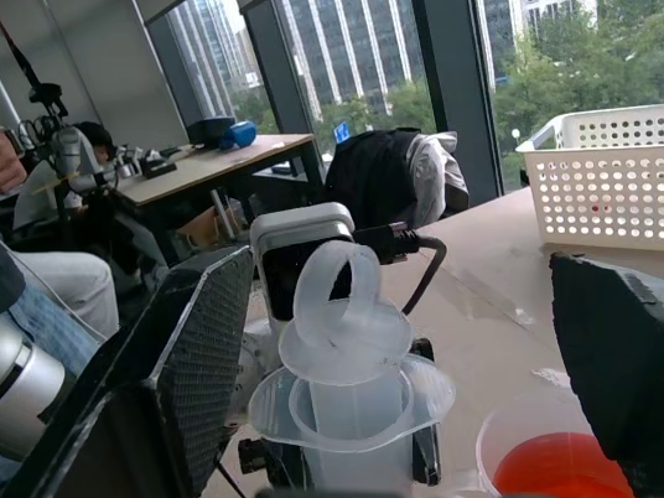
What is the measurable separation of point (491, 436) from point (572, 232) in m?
0.41

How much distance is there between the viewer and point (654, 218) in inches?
20.53

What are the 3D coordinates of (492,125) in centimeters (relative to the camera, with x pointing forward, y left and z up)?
(139.7, -46.4, 35.6)

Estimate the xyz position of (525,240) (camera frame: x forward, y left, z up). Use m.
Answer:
(0.650, -0.261, 0.010)

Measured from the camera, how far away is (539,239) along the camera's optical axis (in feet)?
2.10

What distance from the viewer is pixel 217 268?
8.4 cm

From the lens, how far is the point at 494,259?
0.63m

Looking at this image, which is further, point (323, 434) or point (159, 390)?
point (323, 434)

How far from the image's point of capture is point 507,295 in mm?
552

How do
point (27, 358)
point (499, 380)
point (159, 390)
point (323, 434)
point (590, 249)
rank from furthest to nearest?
point (590, 249), point (499, 380), point (27, 358), point (323, 434), point (159, 390)

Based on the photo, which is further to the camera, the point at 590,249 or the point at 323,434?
the point at 590,249

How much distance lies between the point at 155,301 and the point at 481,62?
1.43 metres

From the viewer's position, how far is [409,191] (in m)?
1.09

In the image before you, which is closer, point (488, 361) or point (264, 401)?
point (264, 401)

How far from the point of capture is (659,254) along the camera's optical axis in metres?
0.53

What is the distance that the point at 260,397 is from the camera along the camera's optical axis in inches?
7.80

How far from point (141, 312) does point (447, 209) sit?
1144 millimetres

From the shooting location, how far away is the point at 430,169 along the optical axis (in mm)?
1053

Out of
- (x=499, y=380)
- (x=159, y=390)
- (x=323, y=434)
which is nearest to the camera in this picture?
(x=159, y=390)

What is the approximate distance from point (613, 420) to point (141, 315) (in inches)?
2.96

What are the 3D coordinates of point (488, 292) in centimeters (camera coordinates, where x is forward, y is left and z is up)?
(56.9, -18.4, -5.2)

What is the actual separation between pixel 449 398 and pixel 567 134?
621 millimetres

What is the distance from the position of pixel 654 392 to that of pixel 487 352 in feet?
1.41
